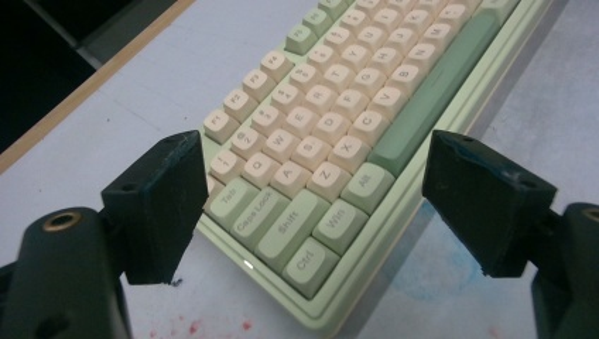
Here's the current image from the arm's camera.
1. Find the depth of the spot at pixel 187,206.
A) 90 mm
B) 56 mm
A
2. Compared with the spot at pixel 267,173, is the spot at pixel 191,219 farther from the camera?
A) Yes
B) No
B
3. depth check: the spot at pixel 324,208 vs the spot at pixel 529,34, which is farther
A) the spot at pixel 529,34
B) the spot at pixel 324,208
A
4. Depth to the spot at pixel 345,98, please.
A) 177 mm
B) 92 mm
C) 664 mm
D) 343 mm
A
